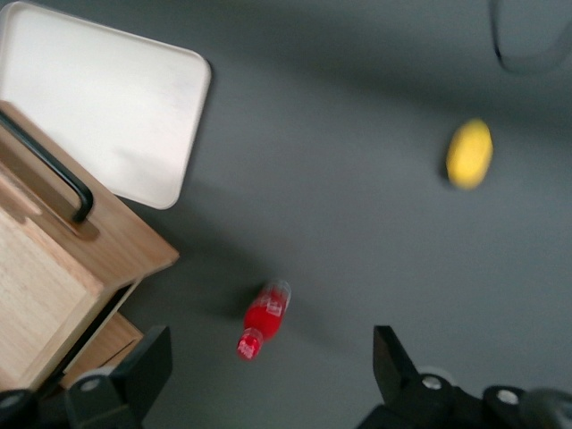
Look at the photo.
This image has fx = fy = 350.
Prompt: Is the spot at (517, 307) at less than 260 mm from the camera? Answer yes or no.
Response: No.

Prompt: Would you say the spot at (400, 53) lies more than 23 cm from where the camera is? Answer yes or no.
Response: Yes.

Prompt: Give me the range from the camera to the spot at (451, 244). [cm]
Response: The camera is 55.2 cm from the spot at (451, 244).

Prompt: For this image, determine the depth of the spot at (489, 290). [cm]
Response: Somewhere near 55.4 cm.

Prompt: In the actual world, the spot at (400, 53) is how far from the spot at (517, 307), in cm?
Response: roughly 44.5 cm

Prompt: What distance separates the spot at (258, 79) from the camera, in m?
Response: The spot at (258, 79) sits about 0.556 m away.

